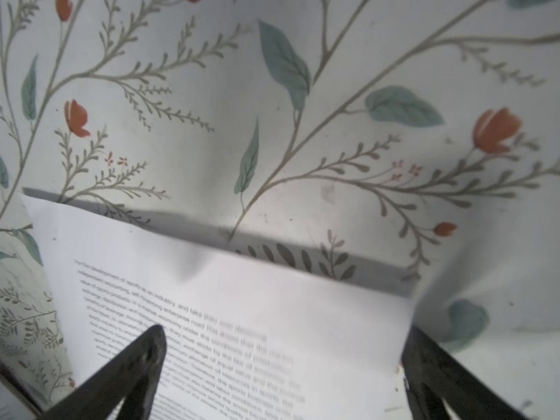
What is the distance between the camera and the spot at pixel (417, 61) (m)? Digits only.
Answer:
0.067
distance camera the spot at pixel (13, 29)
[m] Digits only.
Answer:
0.107
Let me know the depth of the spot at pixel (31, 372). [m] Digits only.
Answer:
0.213
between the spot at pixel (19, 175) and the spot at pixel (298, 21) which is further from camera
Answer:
spot at pixel (19, 175)
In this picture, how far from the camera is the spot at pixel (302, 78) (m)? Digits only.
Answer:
0.078
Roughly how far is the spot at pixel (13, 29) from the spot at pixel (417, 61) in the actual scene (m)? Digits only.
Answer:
0.170
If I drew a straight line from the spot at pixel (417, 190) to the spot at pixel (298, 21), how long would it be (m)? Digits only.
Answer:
0.064
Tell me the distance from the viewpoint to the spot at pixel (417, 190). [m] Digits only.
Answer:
0.078
